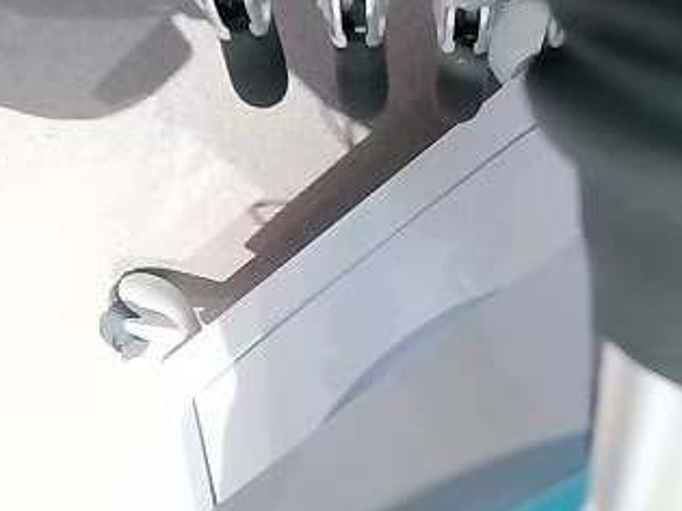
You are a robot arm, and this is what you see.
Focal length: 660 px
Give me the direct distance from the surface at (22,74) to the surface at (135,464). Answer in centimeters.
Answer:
My estimate is 64.9 cm.
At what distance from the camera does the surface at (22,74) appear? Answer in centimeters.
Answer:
Somewhere near 73.8 cm.
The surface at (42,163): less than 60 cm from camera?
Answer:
nope
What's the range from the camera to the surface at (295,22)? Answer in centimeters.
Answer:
Estimated at 76.5 cm.
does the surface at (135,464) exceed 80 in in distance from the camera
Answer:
nope
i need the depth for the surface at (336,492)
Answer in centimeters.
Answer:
Estimated at 25.0 cm.
